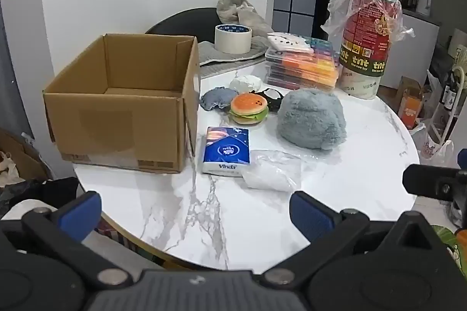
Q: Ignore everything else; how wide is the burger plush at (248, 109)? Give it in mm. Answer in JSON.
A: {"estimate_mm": 54}
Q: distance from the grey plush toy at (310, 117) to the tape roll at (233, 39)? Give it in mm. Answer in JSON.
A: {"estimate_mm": 337}
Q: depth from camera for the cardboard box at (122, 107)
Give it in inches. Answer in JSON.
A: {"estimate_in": 10.5}
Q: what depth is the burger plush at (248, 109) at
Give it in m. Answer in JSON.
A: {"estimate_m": 0.384}
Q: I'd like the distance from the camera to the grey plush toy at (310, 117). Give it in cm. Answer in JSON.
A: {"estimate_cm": 32.2}
